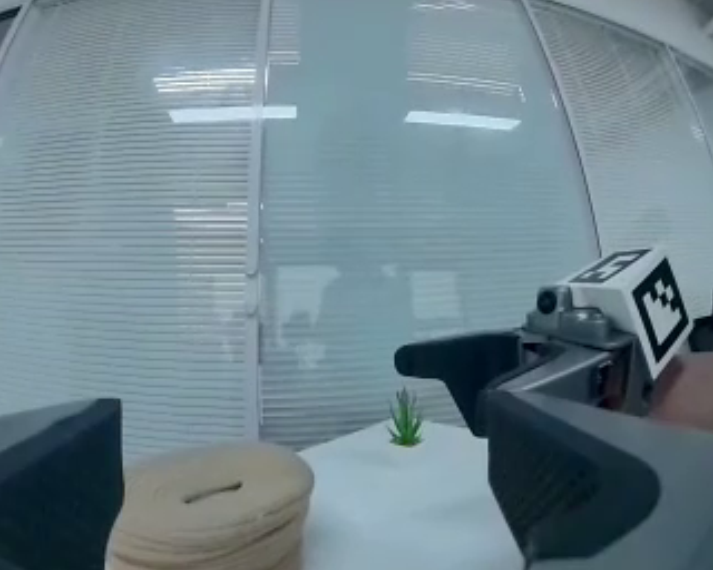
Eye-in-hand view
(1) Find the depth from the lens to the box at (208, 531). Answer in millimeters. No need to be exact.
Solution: 202 mm
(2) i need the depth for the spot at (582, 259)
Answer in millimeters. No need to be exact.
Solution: 981 mm
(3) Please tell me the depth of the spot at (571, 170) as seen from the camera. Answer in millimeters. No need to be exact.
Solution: 1010 mm
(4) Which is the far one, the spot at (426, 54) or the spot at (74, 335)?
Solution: the spot at (426, 54)
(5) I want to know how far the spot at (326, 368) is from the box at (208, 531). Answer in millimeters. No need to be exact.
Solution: 615 mm
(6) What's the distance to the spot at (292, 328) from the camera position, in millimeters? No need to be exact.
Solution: 810 mm
